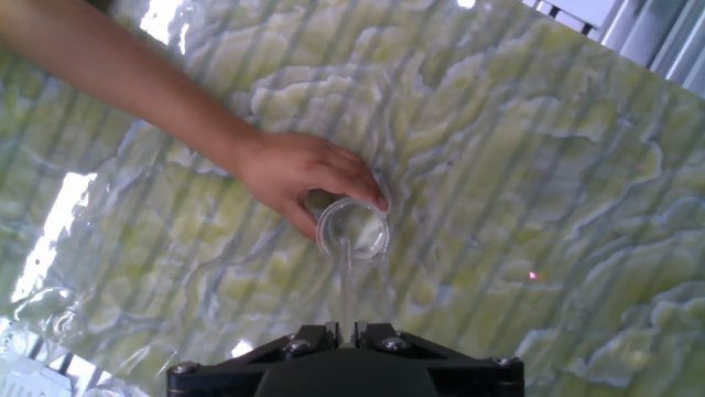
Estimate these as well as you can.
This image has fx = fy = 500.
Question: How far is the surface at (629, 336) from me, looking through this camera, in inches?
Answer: I'd say 22.2 inches.

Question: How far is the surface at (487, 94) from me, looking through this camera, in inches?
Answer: I'd say 21.6 inches.

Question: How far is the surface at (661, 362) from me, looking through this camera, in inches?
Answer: I'd say 22.3 inches.

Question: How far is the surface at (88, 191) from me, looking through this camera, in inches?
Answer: I'd say 22.9 inches.

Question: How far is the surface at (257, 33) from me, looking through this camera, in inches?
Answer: I'd say 21.9 inches.

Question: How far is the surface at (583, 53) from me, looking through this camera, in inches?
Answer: I'd say 21.2 inches.

